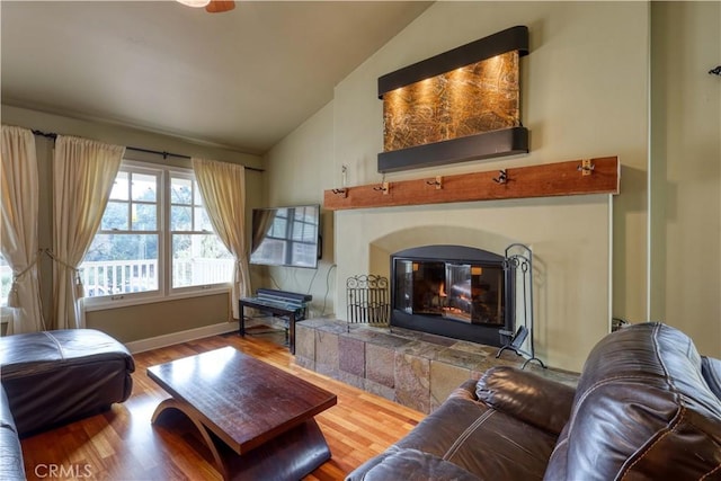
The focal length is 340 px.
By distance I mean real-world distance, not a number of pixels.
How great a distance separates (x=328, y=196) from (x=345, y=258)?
0.65 m

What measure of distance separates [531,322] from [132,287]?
3934 mm

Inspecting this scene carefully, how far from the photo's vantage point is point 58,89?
294 cm

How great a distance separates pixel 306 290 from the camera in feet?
14.1

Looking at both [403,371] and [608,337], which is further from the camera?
[403,371]

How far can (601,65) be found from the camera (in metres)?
2.06

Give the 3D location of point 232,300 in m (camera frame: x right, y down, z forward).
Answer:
(-1.68, 0.78, 4.45)

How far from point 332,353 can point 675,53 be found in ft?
10.3

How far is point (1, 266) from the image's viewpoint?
2.98 m

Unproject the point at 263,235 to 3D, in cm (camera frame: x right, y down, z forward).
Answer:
(-123, -6, 427)

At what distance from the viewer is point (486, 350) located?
2.49 m

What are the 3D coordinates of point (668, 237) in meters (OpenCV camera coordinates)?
(1.85, -0.02, 2.03)

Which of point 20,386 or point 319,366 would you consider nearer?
point 20,386

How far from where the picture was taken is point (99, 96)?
3.10 m

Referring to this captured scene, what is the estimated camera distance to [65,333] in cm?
266

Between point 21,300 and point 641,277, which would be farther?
point 21,300

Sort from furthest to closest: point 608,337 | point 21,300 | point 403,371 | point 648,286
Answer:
point 21,300 → point 403,371 → point 648,286 → point 608,337

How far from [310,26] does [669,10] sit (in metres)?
2.40

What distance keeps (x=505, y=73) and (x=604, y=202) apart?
1.08 meters

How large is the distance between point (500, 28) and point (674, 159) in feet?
4.65

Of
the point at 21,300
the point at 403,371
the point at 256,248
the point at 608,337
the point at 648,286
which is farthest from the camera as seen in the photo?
the point at 256,248

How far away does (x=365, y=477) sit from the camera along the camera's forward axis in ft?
3.23

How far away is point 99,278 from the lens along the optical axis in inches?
138
